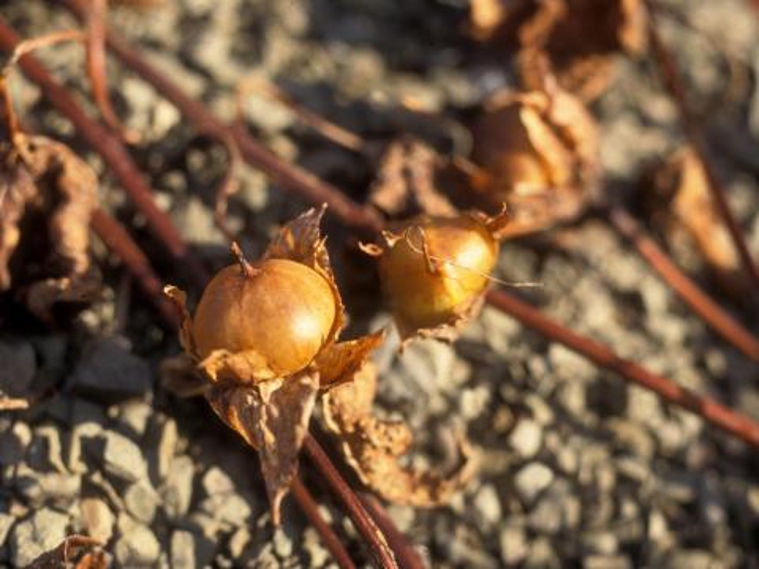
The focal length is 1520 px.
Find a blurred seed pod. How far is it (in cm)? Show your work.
Location: (535, 157)
Edge pixels: (536, 229), (546, 76)
Size in pixels = √((546 − 536)² + (229 − 76)²) = 153 px
Real size ≈ 1.2 cm
Depth = focal length × real size ÷ size in pixels = 1520 × 1.2 ÷ 153 = 11.9 cm
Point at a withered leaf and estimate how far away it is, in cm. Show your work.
Location: (386, 448)
Edge pixels: (328, 392), (445, 501)
Size in pixels = √((445 − 328)² + (501 − 392)²) = 160 px
Real size ≈ 1.1 cm
Depth = focal length × real size ÷ size in pixels = 1520 × 1.1 ÷ 160 = 10.5 cm
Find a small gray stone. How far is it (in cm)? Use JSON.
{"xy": [109, 372], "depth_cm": 10.7}
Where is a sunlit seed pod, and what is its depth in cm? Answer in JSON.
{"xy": [266, 313], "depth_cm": 9.7}
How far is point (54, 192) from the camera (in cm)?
11.0
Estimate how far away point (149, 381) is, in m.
0.108
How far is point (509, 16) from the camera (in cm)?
13.0
